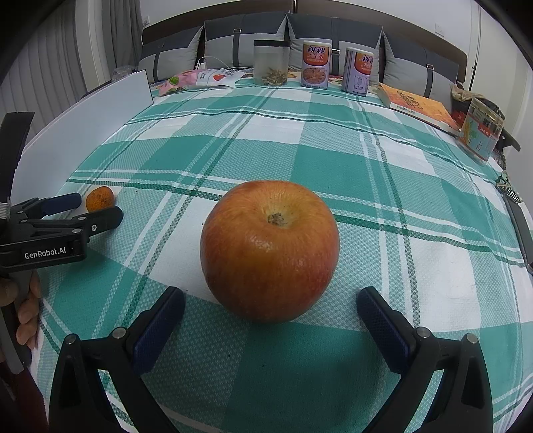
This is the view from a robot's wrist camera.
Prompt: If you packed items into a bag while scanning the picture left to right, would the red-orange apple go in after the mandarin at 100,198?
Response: yes

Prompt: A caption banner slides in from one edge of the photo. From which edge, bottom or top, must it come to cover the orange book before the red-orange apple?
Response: top

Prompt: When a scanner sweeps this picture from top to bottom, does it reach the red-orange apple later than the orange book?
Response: yes

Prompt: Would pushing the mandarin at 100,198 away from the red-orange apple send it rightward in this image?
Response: no

